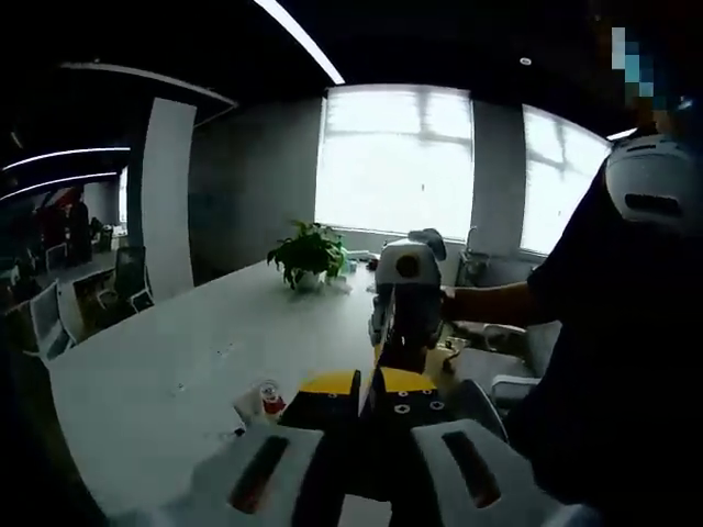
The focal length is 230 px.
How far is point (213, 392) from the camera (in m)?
0.454
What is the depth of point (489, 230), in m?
2.150
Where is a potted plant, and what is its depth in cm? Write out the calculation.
Position in the image: (309, 255)
Endpoints: (287, 238), (333, 276)
Size in pixels = sqrt((333 - 287)**2 + (276 - 238)**2) = 60 px
Actual size ~ 31.2 cm
Depth = focal length * actual size / size in pixels = 230 * 31.2 / 60 = 119.6 cm
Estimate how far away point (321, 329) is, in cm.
83.7
